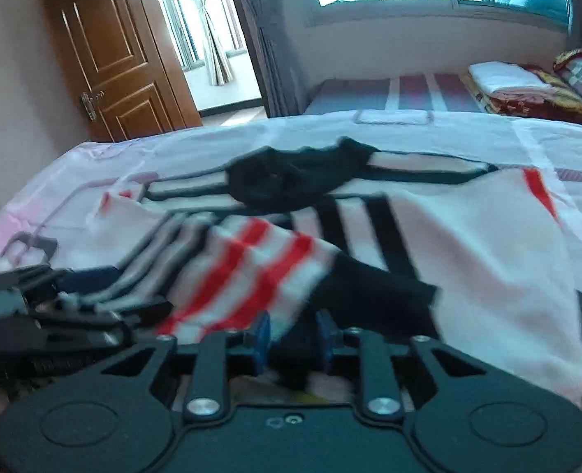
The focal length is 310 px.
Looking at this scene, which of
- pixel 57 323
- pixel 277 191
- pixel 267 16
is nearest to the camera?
pixel 57 323

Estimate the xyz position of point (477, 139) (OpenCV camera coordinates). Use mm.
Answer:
(216, -116, 297)

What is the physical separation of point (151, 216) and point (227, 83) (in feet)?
11.966

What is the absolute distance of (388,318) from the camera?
15.6 centimetres

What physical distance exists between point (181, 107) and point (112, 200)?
86.58 inches

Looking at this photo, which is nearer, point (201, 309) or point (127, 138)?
point (201, 309)

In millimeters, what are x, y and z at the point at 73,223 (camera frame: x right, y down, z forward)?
(-343, -25, 393)

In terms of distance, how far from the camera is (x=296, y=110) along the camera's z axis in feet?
5.803

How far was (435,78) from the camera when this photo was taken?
1.425 metres

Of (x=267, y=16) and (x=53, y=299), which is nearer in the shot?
(x=53, y=299)

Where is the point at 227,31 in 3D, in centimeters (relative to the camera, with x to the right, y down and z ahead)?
(-76.5, -243.1, 297.5)

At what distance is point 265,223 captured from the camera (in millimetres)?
232

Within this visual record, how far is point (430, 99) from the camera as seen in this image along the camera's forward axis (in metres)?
1.208

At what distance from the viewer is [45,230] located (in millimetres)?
415

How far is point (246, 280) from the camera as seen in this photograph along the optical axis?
194 millimetres

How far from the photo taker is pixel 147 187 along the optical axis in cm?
36.8

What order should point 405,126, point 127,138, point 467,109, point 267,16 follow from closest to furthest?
point 405,126 → point 467,109 → point 267,16 → point 127,138

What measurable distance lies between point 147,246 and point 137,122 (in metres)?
2.007

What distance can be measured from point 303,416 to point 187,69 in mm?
4208

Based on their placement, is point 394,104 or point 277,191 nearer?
point 277,191

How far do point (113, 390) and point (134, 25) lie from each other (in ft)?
8.057

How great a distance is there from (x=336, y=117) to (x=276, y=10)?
156.7cm

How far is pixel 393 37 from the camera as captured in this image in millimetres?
1433
